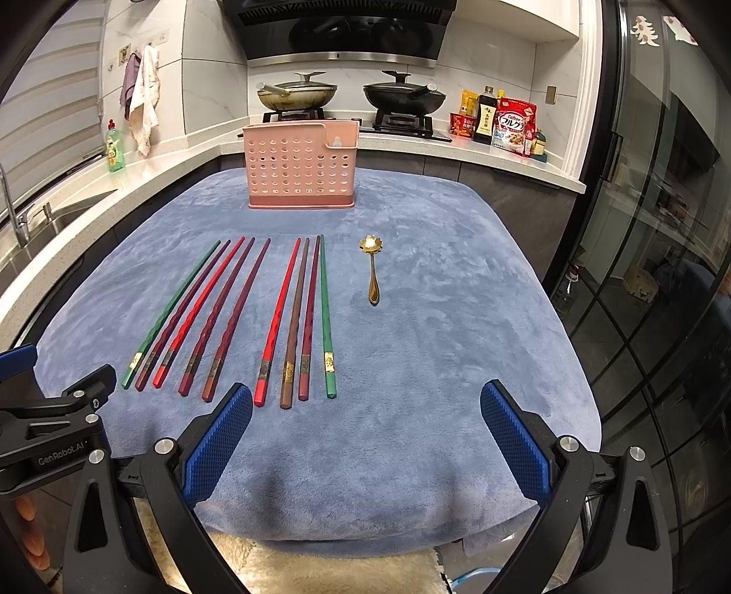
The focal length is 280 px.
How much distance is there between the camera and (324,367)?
22.6cm

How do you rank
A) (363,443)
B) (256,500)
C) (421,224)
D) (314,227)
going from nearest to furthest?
1. (256,500)
2. (363,443)
3. (314,227)
4. (421,224)

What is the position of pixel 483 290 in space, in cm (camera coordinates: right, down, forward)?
(13.8, -1.9, 31.6)

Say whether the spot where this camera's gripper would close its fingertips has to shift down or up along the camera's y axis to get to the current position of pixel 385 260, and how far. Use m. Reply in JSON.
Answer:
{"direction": "up", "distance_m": 0.094}

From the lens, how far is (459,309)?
0.29m

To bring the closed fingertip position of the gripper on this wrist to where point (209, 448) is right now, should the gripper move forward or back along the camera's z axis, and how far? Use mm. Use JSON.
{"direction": "back", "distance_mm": 58}

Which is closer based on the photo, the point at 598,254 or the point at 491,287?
the point at 491,287

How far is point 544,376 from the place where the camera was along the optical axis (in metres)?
0.23

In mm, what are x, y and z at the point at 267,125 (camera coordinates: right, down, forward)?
(-151, -275, 347)

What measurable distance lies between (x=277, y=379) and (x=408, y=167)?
80.9 cm

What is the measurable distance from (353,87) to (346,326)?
1.34 m

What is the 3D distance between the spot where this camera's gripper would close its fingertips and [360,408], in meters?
0.08

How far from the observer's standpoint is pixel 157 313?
0.25 meters

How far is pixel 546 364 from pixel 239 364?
0.950ft

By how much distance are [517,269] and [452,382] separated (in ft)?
0.75

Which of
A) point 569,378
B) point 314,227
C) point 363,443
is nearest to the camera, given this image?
point 363,443

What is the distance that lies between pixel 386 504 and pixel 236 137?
3.596ft

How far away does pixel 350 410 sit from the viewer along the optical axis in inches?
7.84

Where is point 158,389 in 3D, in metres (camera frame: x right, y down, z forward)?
(-0.179, 0.070, 0.187)

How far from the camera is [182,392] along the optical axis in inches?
7.26

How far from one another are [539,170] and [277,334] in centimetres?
98.4

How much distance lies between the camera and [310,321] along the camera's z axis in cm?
25.9

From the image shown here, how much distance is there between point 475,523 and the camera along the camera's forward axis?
0.14 meters

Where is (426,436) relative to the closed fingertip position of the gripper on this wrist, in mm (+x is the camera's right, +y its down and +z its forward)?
(42, 57, 57)

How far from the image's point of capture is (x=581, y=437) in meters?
0.18

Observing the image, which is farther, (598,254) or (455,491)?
(598,254)

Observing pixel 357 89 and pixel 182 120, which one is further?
pixel 357 89
